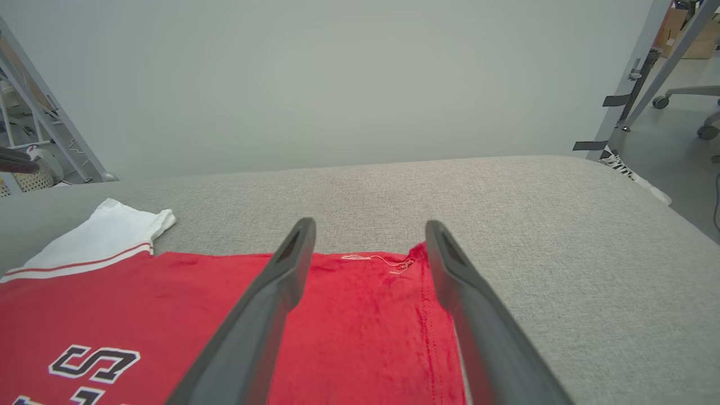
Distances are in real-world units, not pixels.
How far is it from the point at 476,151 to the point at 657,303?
38.8 centimetres

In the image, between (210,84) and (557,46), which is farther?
(210,84)

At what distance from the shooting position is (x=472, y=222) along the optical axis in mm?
270

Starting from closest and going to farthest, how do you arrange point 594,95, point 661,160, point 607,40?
point 607,40
point 594,95
point 661,160

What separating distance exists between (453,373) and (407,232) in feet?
0.411

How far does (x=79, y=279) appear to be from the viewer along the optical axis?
0.784ft

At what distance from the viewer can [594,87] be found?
447 millimetres

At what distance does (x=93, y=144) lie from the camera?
2.067 ft

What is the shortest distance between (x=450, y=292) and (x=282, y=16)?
1.614 ft

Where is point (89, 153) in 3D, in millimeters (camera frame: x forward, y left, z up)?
(648, 653, 115)

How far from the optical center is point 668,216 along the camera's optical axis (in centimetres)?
26.7

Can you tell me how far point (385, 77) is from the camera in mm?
470

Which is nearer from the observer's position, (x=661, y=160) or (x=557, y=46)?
(x=557, y=46)

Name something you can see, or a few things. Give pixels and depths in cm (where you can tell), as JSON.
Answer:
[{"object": "metal frame leg", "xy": [670, 66]}, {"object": "pale wall", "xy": [337, 84], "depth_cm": 48.5}]

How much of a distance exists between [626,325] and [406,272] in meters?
0.154

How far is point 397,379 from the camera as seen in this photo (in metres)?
0.163

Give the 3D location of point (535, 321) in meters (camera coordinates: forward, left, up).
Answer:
(0.188, -0.123, -0.084)

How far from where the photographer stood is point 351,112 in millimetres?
515
